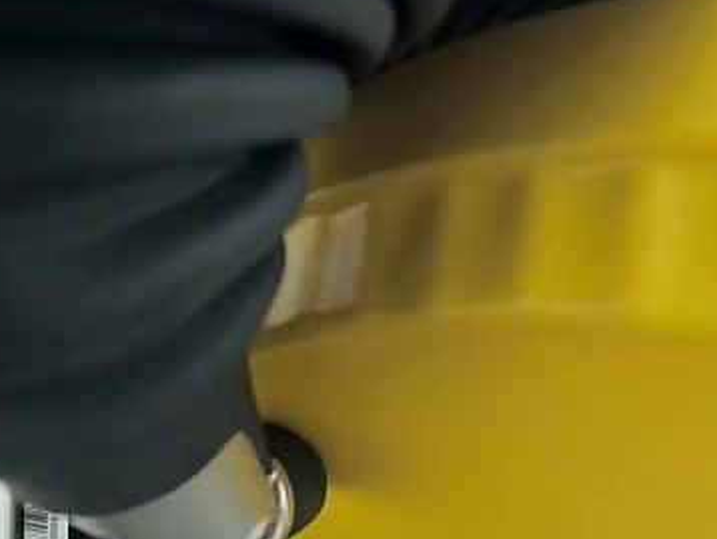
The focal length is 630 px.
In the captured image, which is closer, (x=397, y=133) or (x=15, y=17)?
(x=15, y=17)

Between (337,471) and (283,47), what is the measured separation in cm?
9.8

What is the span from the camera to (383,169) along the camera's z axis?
3.16 inches

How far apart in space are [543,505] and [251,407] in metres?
0.071

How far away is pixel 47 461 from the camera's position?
73 mm

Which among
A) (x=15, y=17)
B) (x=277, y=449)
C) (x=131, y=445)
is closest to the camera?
(x=15, y=17)

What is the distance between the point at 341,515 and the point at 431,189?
0.321 ft

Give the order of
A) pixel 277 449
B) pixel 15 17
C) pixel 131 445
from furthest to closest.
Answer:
pixel 277 449 > pixel 131 445 > pixel 15 17

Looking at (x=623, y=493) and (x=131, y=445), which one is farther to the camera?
(x=623, y=493)

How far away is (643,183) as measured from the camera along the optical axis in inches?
2.57

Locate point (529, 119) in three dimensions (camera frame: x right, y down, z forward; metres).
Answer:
(0.020, -0.018, 0.072)

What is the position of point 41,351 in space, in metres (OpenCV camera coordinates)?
(-0.030, 0.008, 0.064)

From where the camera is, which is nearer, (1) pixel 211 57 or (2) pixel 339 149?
(1) pixel 211 57

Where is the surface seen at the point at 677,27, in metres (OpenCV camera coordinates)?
(0.035, -0.027, 0.067)

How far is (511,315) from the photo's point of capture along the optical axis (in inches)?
2.72

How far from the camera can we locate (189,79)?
0.180 feet

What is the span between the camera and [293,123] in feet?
0.206

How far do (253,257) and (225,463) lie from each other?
0.114 feet

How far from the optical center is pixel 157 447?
0.076m

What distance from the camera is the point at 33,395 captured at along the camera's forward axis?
2.64 inches

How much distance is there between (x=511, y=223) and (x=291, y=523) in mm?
74

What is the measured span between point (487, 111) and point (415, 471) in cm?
8.2

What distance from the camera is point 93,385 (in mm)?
67
